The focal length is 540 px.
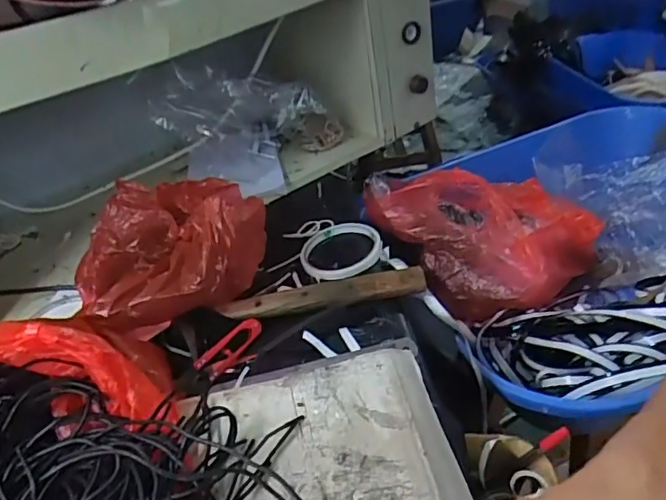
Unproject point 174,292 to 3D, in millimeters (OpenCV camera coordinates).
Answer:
(-134, 36, 454)

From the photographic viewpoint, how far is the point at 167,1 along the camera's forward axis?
574mm

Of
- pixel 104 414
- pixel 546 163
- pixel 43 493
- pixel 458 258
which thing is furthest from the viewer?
pixel 546 163

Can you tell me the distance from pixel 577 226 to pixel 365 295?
409mm

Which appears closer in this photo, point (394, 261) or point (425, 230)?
point (394, 261)

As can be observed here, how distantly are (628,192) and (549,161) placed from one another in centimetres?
18.2

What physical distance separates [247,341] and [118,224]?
21.7cm

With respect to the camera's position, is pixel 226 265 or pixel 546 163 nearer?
pixel 226 265

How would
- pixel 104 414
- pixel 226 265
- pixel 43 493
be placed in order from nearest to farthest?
pixel 43 493 < pixel 104 414 < pixel 226 265

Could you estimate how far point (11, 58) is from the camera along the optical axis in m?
0.494

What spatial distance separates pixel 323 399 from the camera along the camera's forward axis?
0.390 meters

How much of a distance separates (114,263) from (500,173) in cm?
68.3

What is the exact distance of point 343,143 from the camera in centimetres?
75.0

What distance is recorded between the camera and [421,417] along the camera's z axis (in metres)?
0.368

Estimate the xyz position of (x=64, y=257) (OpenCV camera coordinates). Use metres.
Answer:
(-0.324, 0.010, 0.652)

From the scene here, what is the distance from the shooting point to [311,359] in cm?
45.6

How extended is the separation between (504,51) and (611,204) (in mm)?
1615

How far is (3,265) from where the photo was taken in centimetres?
68.1

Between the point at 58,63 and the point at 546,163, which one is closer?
the point at 58,63

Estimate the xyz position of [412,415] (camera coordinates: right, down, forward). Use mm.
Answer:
(54, 113, 366)

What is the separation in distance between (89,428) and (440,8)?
128.8cm

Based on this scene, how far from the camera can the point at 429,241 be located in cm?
69.9

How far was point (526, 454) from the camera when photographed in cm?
42.2
